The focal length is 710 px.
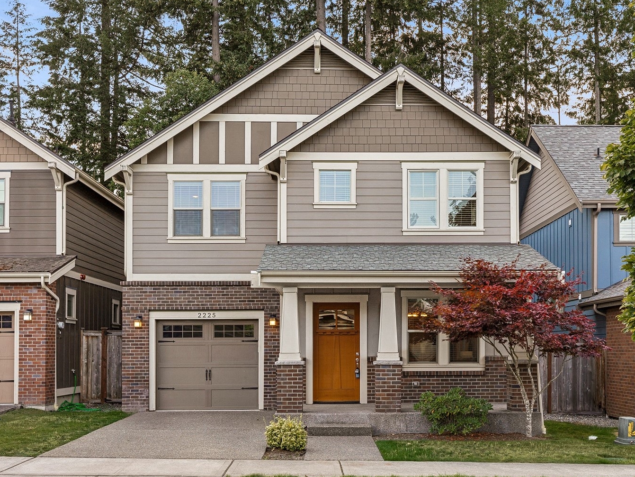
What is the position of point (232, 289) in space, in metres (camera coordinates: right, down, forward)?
(-1.99, 1.19, 16.80)

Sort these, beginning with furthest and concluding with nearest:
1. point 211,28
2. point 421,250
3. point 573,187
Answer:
1. point 211,28
2. point 573,187
3. point 421,250

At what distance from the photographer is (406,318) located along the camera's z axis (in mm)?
15653

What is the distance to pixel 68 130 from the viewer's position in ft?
105

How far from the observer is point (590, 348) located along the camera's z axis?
13189mm

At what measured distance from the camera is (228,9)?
29.7 m

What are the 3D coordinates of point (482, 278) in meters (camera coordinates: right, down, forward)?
(3.09, 0.74, 13.24)

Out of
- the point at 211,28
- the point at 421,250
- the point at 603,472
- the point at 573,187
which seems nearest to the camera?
the point at 603,472

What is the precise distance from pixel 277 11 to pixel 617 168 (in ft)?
79.1

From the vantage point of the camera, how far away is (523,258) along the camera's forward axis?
589 inches

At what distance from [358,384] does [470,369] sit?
248 centimetres

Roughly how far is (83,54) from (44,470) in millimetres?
25566

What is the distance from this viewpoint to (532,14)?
111 ft

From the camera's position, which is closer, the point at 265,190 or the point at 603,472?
the point at 603,472

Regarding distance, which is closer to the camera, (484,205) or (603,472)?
(603,472)

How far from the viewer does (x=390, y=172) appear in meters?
16.1

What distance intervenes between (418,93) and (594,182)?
667 cm

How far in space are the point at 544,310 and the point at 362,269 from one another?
3.55 m

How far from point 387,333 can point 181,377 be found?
5568mm

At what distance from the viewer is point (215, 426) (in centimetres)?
1425

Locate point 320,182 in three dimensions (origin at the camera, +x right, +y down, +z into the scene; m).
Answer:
(0.07, -1.26, 16.08)

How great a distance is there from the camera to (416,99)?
16039mm

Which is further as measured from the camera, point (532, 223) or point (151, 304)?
point (532, 223)
